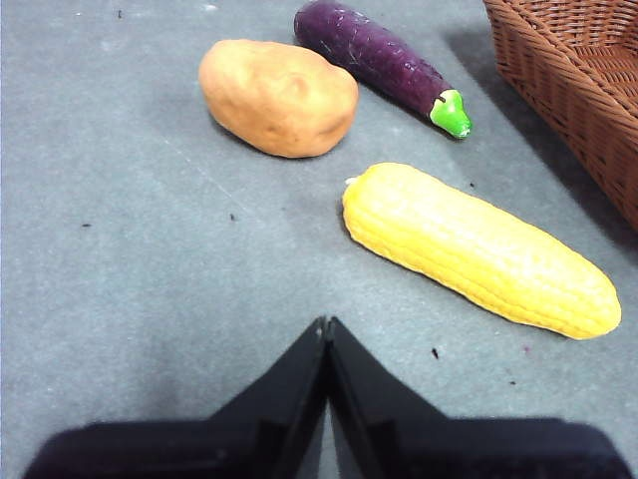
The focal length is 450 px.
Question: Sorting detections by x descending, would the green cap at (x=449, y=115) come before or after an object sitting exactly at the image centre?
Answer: before

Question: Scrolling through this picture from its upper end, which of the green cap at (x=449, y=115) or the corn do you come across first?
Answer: the green cap

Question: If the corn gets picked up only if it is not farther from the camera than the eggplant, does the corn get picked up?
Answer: yes

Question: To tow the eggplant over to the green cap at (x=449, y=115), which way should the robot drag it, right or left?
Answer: right

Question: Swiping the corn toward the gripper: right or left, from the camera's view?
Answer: left

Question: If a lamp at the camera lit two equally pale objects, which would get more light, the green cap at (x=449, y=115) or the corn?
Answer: the corn

